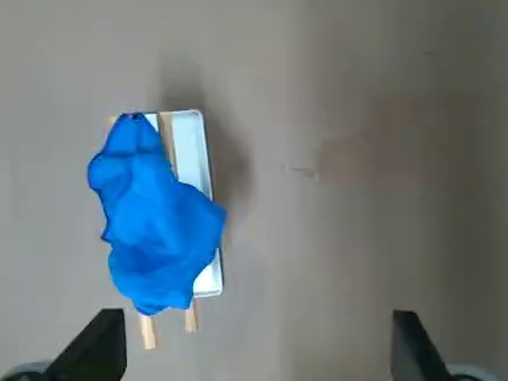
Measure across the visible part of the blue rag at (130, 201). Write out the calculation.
True span ~ 15.2 cm
Opposite edges: (94, 158), (195, 278)
Apparent span = sqrt((195 - 94)**2 + (278 - 158)**2) = 157 px
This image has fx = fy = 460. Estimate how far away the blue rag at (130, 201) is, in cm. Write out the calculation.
Distance from the camera = focal length * true span / apparent span = 460 * 15.2 / 157 = 44.5 cm
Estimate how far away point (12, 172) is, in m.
0.576
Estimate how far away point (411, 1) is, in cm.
57.0
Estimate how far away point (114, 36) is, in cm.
56.0
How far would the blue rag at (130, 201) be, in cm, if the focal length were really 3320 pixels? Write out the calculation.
Distance from the camera = focal length * true span / apparent span = 3320 * 15.2 / 157 = 321.4 cm
